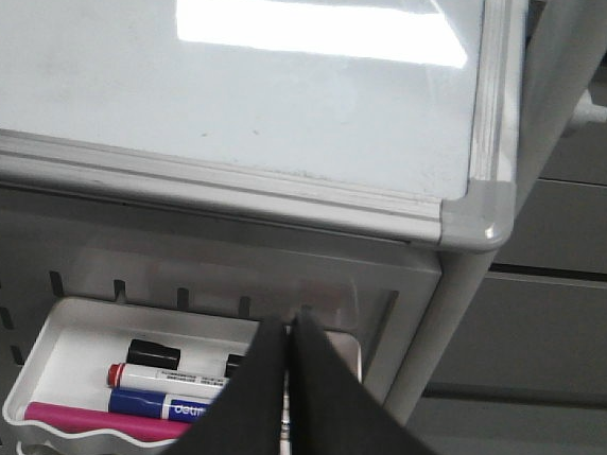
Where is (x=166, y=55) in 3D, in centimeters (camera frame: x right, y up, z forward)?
(-6.1, 7.6, 22.8)

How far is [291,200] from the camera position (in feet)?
0.73

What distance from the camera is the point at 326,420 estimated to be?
7.5cm

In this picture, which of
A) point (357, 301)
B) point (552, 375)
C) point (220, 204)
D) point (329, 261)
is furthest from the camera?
point (552, 375)

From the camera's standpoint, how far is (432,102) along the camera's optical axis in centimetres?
23.7

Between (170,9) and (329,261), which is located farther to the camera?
(329,261)

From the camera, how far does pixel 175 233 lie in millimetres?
281

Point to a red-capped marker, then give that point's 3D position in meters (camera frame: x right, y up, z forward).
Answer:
(163, 375), at (-0.086, -0.091, 0.323)

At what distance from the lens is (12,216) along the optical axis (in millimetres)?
284

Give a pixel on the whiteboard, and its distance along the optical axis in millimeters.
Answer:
(185, 107), 226 millimeters

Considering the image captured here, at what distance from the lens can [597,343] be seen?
0.99 metres

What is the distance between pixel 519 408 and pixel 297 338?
120.1 cm

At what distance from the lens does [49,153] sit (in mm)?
215

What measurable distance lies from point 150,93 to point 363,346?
223 millimetres

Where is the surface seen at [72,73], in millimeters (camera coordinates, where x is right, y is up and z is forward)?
(-99, 66, 222)

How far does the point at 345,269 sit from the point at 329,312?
0.165 ft

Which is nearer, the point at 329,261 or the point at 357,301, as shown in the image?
the point at 329,261

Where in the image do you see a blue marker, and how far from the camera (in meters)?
[157, 403], 0.308 meters

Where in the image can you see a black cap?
[154,353]

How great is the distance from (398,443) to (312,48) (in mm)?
200

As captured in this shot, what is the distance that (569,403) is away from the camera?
1140 mm

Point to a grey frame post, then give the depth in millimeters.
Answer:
(460,308), 312 millimeters
